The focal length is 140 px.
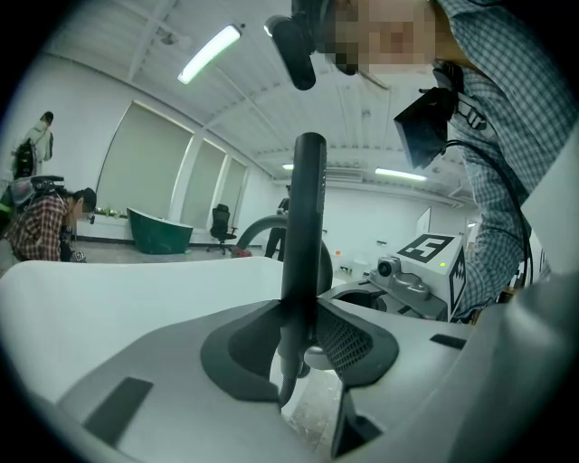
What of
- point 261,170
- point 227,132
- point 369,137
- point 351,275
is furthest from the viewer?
point 261,170

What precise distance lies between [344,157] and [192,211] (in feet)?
13.21

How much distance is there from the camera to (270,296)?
3.849 ft

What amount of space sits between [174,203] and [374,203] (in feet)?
18.20

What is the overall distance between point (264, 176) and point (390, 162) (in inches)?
162.67

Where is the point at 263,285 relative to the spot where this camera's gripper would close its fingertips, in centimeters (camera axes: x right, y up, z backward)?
(-28.5, -47.1, -111.4)

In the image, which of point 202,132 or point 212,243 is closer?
point 202,132

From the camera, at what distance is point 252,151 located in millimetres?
3907

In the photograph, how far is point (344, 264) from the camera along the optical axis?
422.1cm

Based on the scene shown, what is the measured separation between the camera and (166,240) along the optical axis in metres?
2.01

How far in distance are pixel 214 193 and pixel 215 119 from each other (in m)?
1.91

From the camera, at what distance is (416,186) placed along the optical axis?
3355mm

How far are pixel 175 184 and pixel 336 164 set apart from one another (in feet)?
13.93

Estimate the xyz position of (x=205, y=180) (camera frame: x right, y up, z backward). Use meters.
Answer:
(-2.303, 1.313, -3.137)

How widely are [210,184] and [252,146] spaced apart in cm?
166.1

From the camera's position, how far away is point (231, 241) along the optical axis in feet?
13.84

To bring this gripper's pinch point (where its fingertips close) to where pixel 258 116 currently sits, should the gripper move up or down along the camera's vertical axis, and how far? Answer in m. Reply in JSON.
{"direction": "up", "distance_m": 2.486}

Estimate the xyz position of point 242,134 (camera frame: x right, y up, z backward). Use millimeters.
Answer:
(-1325, 2535, -3059)

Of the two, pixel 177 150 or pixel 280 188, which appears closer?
pixel 177 150

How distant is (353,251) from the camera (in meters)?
4.14

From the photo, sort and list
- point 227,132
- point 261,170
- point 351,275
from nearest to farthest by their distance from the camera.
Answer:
point 227,132 → point 351,275 → point 261,170

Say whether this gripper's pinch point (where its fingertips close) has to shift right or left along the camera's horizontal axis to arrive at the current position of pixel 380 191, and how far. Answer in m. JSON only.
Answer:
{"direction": "right", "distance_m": 2.653}

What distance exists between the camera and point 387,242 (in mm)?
3731

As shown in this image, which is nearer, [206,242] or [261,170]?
[206,242]

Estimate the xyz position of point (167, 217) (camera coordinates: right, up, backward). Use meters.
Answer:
(-2.921, 0.293, -2.526)

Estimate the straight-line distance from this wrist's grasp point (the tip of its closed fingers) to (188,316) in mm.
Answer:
953

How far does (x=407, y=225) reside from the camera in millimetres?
3492
